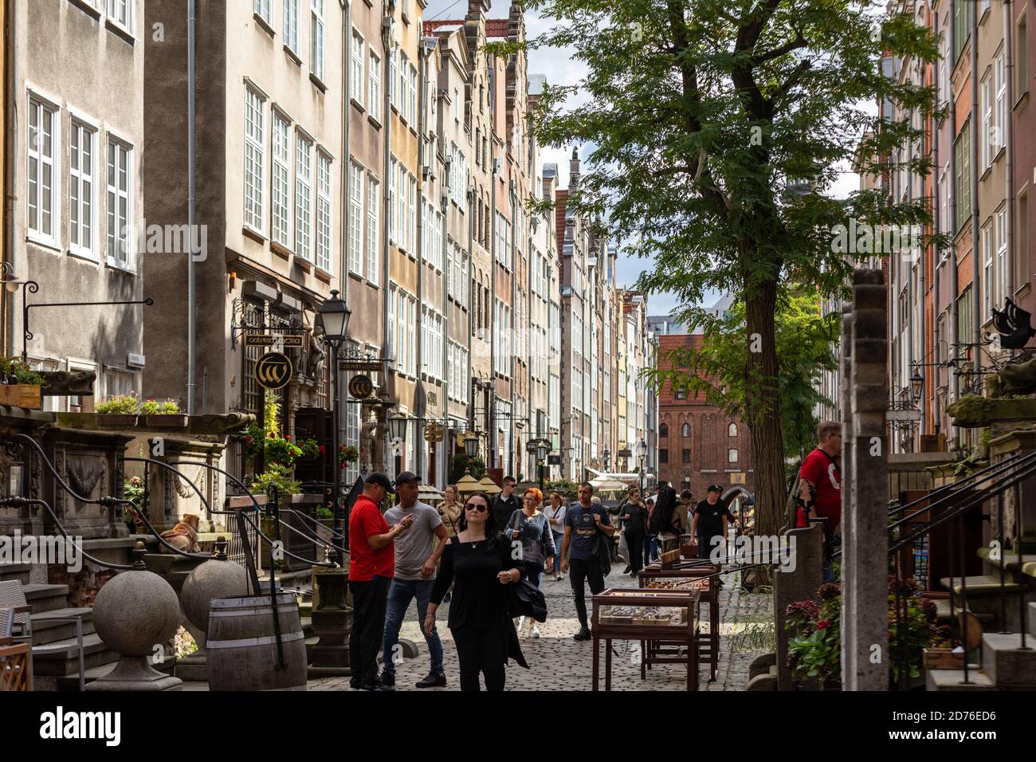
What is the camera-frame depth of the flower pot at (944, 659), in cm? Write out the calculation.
Opposite edges: (923, 659), (964, 659)
Real size across the view ≈ 24.8 cm
Size in the image = 964 − 923 = 41 px
Focal length ≈ 1480 px
Distance = focal length × real size / size in the image = 1480 × 24.8 / 41 = 895.2 cm
